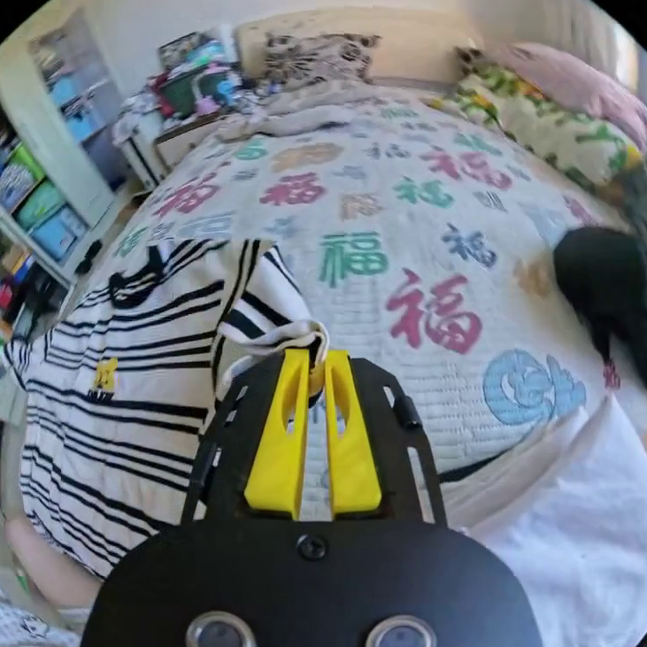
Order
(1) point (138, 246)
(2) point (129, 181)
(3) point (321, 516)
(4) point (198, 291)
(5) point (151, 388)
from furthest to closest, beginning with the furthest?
(2) point (129, 181) → (1) point (138, 246) → (4) point (198, 291) → (5) point (151, 388) → (3) point (321, 516)

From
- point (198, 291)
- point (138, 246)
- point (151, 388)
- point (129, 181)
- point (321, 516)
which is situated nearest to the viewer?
point (321, 516)

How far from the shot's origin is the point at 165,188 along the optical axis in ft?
2.231

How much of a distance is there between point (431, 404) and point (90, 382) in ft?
1.726

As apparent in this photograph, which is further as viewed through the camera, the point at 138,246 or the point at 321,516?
the point at 138,246

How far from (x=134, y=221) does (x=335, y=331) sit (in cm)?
74.5

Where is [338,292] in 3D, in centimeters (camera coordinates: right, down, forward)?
(2.0, -4.1, 32.6)

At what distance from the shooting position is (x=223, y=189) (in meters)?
0.548

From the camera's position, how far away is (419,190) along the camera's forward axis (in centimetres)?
43.0

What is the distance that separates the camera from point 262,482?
0.057m

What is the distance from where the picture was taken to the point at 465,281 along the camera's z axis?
0.308 metres

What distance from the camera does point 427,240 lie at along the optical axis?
35.6 cm

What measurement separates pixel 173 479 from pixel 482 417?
357 mm

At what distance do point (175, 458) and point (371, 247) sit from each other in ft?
1.268

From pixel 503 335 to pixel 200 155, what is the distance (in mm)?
1108

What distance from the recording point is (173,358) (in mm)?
309

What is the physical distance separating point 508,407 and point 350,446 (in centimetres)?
25.2

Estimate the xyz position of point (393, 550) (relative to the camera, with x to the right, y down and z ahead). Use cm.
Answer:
(1.6, 4.7, 3.7)

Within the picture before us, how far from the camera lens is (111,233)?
1.633 m

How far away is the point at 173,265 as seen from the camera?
0.408 metres

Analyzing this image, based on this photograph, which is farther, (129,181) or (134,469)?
(129,181)

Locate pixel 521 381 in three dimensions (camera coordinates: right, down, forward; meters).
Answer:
(0.230, 0.059, 0.230)

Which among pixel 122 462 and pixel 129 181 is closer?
pixel 122 462
